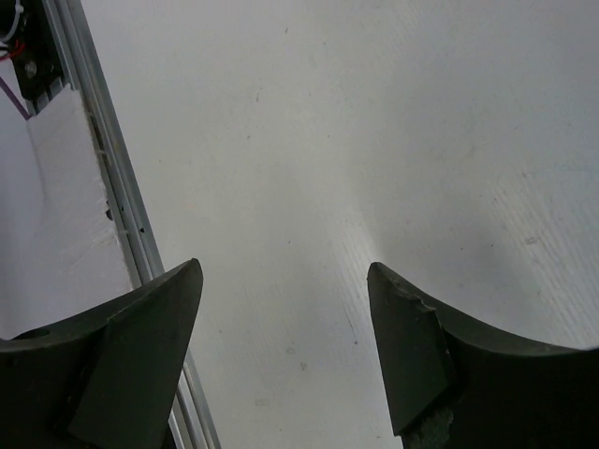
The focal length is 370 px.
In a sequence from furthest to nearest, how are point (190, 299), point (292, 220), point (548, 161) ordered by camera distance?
point (292, 220), point (548, 161), point (190, 299)

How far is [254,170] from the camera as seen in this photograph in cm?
30.5

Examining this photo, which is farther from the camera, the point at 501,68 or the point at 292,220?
the point at 292,220

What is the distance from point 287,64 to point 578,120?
0.202m

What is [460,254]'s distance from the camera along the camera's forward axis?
0.769ft

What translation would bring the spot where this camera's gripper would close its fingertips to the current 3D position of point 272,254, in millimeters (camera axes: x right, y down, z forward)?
(-15, 3, 147)

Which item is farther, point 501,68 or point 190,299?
point 501,68

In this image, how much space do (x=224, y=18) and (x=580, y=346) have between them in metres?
0.359

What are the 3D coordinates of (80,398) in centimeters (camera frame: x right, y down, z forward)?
(-4.1, 3.1, 6.7)

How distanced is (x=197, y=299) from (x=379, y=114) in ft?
0.608

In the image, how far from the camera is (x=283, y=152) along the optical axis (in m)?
0.293

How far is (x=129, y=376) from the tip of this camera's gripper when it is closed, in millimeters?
74

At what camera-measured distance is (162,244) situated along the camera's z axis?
0.350 metres

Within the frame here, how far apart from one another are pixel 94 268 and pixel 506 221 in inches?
15.31

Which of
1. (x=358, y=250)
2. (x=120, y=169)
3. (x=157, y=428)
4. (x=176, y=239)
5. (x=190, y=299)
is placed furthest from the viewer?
(x=120, y=169)

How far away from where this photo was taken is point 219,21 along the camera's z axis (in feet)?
1.058

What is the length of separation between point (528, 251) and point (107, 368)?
22.8cm

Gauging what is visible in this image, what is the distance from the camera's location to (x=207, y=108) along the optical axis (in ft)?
1.075

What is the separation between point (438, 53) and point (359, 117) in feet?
0.213

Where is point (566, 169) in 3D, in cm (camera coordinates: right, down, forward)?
(15.5, -3.5, 21.0)

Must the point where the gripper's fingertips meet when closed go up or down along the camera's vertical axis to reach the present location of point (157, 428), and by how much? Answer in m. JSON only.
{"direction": "down", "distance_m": 0.041}

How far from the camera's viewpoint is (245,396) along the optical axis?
1.005ft

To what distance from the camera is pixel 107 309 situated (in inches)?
3.67

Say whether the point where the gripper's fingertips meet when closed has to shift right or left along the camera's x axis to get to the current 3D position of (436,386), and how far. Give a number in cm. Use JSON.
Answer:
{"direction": "right", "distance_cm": 3.6}

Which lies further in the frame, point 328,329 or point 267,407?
point 267,407

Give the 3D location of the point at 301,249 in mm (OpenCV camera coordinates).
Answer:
(2, 15, 285)

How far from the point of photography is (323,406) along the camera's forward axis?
27.5cm
